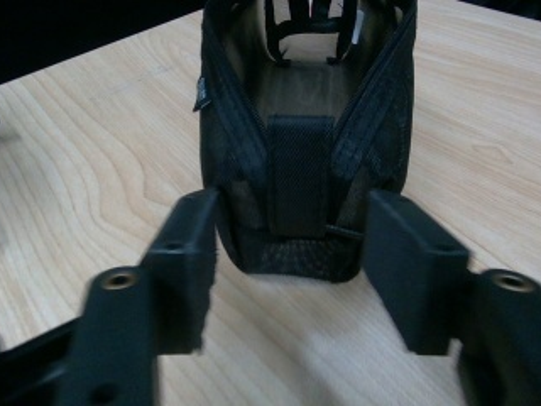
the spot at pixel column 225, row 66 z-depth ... 118 mm
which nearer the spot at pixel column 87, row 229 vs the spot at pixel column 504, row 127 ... the spot at pixel column 87, row 229
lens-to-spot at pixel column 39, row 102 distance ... 270 mm
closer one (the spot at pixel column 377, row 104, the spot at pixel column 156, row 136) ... the spot at pixel column 377, row 104
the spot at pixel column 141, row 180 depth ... 209 mm
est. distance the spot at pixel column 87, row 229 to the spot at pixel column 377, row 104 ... 151 mm
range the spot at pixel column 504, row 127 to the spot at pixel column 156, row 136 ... 218 mm
